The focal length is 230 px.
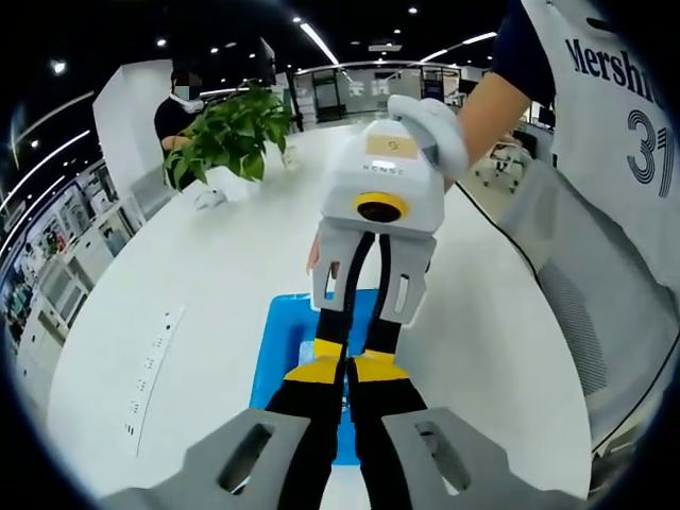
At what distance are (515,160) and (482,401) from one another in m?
2.577

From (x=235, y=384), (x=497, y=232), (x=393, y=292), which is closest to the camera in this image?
(x=393, y=292)

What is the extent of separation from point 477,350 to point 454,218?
27.8 cm

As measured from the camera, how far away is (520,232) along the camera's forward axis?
0.333 meters

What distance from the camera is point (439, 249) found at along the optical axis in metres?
0.345

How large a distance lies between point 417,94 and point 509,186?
4506 millimetres

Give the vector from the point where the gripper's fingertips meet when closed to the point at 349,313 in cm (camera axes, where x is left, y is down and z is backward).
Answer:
(0.0, -1.9, -3.8)

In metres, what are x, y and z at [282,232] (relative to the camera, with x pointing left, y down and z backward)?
(0.126, -0.051, -0.444)

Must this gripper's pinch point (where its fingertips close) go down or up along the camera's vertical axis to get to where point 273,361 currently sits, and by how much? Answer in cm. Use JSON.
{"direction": "down", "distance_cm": 4.7}

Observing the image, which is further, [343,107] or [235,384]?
[343,107]

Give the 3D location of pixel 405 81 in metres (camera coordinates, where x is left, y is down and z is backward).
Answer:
(-1.667, -4.770, -4.544)

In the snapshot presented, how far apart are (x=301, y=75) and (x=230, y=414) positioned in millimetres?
7029

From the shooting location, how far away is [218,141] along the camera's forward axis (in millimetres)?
436

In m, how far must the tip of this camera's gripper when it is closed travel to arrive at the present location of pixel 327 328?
0.039

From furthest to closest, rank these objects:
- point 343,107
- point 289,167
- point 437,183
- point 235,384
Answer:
point 343,107, point 289,167, point 235,384, point 437,183

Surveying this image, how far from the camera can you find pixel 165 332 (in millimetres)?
270

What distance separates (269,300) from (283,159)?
57.6 centimetres

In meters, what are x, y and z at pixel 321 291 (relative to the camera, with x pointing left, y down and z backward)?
(0.016, 0.024, -0.157)

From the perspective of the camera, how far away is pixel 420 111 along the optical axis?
0.101m

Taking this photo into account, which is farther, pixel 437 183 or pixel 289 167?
pixel 289 167

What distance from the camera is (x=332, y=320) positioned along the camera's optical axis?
15.2cm

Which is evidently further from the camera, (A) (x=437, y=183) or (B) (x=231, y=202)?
(B) (x=231, y=202)

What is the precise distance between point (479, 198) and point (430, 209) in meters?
2.352

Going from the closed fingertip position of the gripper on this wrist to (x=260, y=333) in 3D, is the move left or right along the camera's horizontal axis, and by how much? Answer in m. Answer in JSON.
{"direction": "left", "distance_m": 0.111}

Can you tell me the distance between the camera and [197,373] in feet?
0.716

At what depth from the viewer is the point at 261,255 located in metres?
0.391

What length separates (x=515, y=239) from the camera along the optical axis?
34.2cm
